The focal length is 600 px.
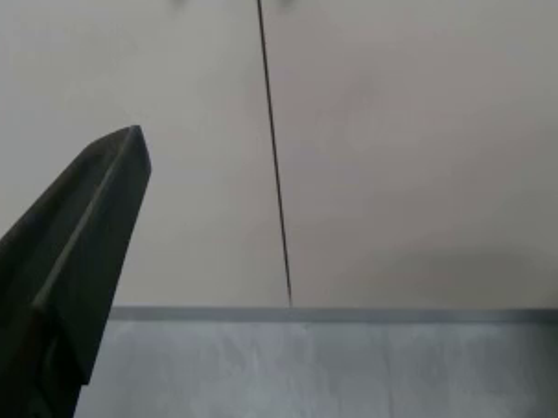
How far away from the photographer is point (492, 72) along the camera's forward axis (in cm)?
48.1

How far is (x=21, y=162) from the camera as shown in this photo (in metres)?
0.590

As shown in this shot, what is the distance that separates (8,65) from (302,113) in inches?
9.71

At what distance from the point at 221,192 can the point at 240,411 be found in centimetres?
33.4

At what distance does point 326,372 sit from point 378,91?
448mm

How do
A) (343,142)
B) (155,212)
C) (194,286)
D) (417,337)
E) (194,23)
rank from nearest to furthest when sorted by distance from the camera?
(194,23)
(343,142)
(155,212)
(194,286)
(417,337)

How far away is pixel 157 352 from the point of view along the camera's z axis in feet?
2.801

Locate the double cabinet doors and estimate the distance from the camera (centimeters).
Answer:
[275, 52], 48.2 centimeters

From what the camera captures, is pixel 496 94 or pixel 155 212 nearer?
pixel 496 94

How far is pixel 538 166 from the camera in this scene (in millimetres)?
555

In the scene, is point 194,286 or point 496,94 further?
point 194,286

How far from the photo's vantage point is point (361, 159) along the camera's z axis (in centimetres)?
56.3

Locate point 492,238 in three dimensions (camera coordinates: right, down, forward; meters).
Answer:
(0.230, 0.032, 0.636)

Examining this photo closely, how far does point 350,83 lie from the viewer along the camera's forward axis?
1.641 feet

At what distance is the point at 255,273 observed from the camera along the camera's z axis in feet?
2.309

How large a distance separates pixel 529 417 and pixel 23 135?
0.671 meters

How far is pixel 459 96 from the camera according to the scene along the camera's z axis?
0.503 metres

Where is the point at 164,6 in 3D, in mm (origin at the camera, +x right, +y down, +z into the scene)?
(-86, -154, 457)
